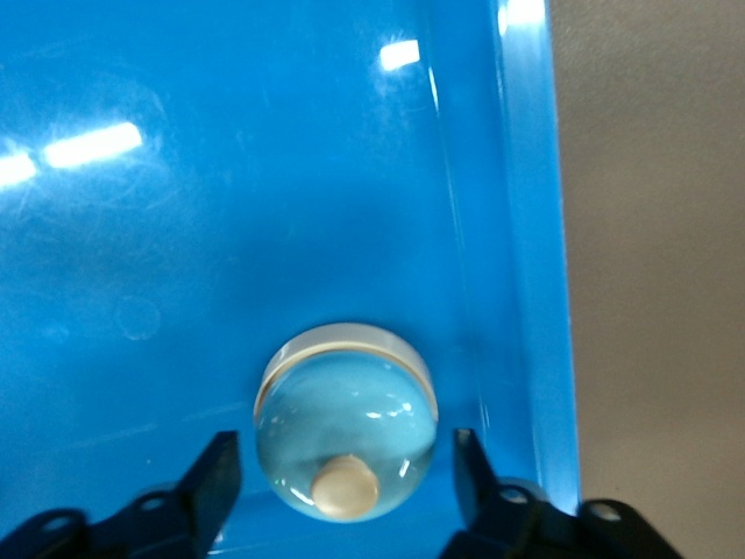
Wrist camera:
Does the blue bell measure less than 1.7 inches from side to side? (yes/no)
no

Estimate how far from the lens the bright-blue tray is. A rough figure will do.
around 5 inches

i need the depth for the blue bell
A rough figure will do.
around 5 inches

